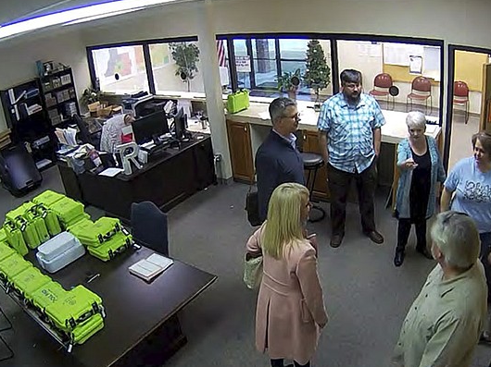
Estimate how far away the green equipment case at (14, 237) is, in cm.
460.2
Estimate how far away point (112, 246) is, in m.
4.461
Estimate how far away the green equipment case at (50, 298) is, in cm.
382.0
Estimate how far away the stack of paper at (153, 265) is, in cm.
424.6
